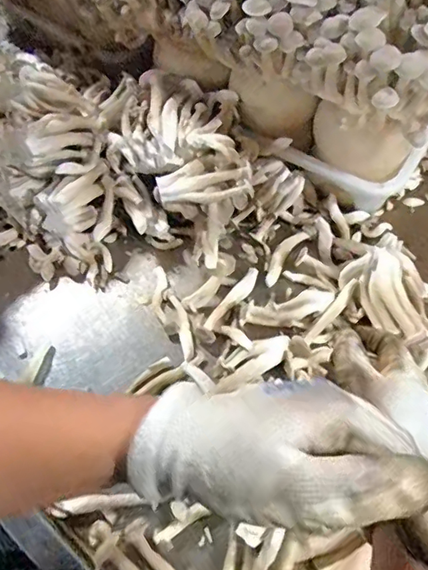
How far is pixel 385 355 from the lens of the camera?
395mm

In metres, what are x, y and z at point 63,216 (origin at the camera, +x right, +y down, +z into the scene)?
(-0.203, -0.094, 0.676)

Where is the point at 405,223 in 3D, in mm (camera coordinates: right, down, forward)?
(284, -92, 737)

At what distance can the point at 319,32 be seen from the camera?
1.724 ft

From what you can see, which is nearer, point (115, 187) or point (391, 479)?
point (391, 479)

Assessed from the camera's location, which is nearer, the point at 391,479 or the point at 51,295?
the point at 391,479

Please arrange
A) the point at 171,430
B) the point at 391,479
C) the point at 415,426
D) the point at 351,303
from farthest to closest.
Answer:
the point at 351,303 → the point at 415,426 → the point at 171,430 → the point at 391,479

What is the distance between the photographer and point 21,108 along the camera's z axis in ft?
2.228

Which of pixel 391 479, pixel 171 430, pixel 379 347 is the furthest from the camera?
pixel 379 347

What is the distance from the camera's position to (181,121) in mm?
659

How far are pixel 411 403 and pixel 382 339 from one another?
7.4 cm

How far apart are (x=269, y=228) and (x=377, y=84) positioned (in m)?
0.262

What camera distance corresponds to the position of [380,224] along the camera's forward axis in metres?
0.716

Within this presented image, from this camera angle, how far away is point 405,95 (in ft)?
1.713

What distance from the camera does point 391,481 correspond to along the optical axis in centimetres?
20.7

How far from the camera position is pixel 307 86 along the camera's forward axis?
0.575 meters

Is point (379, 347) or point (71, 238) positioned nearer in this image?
point (379, 347)

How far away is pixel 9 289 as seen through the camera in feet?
2.310

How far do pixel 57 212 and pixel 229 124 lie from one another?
271 millimetres

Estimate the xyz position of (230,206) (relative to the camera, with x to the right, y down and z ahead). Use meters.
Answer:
(0.022, -0.107, 0.674)

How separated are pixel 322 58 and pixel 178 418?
0.429 metres

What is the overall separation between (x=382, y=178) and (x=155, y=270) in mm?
341

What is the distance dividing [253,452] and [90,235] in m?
0.533
